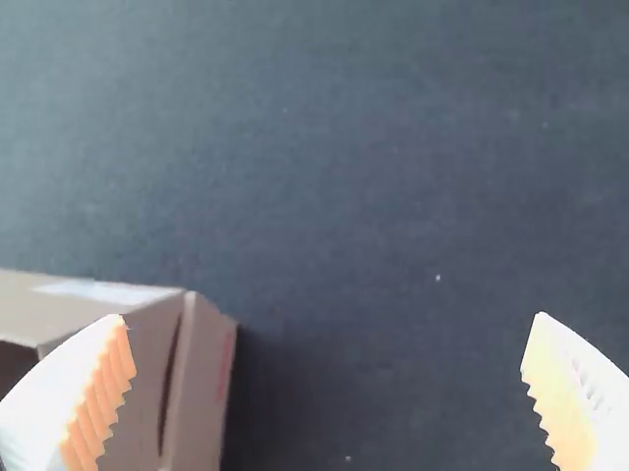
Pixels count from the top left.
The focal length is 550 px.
[INFO] depth reading for the spot at <338, 433>: 32.5 centimeters
[INFO] depth diff the spot at <152, 53> - the spot at <500, 216>: 9.1 centimeters
[INFO] measured depth of the spot at <207, 266>: 37.3 centimeters
